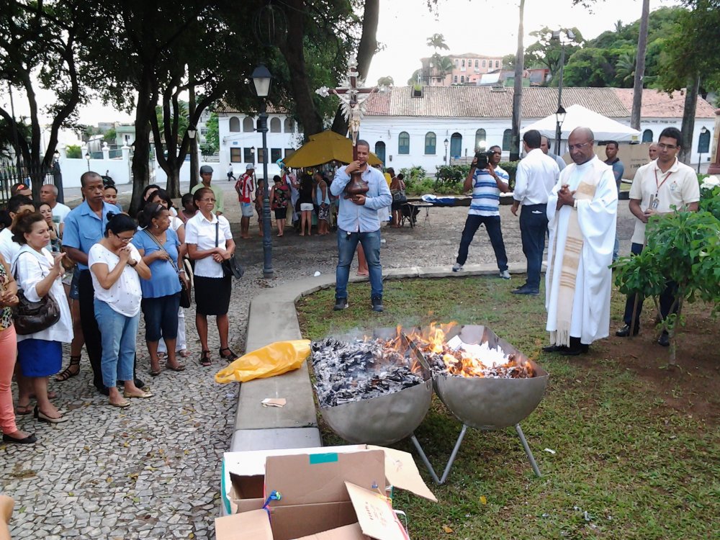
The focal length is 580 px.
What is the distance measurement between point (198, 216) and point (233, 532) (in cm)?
384

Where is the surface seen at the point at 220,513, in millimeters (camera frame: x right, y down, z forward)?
(-822, 1434, 3416)

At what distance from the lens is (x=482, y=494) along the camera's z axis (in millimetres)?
3482

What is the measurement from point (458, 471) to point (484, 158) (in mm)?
5733

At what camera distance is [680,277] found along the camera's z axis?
15.7ft

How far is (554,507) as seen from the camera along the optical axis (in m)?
3.34

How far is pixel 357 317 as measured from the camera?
7.00 meters

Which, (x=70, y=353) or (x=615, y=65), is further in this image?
(x=615, y=65)

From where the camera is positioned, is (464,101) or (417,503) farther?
(464,101)

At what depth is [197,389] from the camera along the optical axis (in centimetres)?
528

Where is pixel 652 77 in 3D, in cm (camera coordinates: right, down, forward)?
(2819, -1855, 5575)

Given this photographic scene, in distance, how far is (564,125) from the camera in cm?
1581

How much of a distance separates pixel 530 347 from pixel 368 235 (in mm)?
2380

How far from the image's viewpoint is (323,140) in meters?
13.1

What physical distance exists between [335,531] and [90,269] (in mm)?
3268

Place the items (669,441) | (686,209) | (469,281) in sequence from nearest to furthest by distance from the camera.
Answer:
1. (669,441)
2. (686,209)
3. (469,281)

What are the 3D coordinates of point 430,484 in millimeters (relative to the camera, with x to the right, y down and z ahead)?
(438, 1340, 3607)

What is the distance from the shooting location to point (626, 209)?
62.2 ft

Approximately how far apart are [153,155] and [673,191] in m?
56.6

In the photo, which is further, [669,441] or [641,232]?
[641,232]

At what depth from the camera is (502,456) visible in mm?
3902

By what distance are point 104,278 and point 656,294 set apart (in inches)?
182

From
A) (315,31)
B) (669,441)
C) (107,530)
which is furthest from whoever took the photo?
(315,31)
